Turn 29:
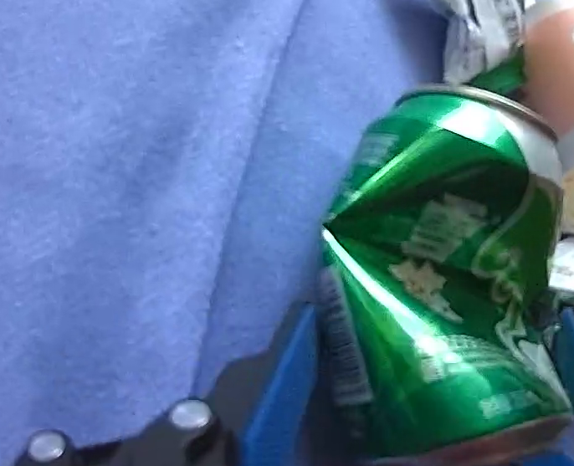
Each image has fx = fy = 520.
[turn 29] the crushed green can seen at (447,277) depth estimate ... 121 mm
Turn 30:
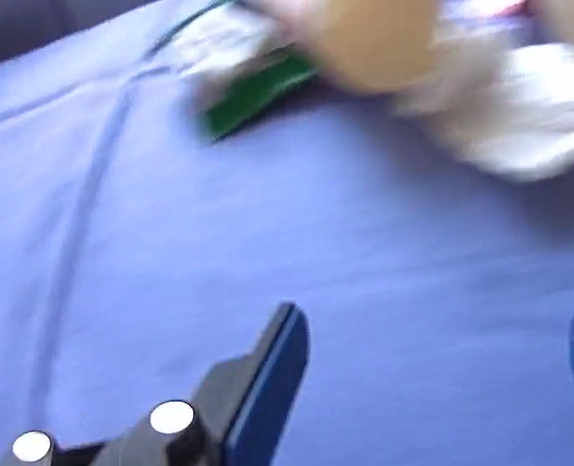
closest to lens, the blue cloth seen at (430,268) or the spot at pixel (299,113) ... the blue cloth seen at (430,268)
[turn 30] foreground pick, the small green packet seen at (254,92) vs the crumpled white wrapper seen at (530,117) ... the crumpled white wrapper
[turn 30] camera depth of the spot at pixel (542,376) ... 140 mm
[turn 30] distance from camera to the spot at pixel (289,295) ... 184 mm
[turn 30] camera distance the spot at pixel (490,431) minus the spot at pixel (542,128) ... -46 mm
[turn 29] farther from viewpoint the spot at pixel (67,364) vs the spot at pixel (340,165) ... the spot at pixel (340,165)
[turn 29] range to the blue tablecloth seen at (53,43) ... 100 mm
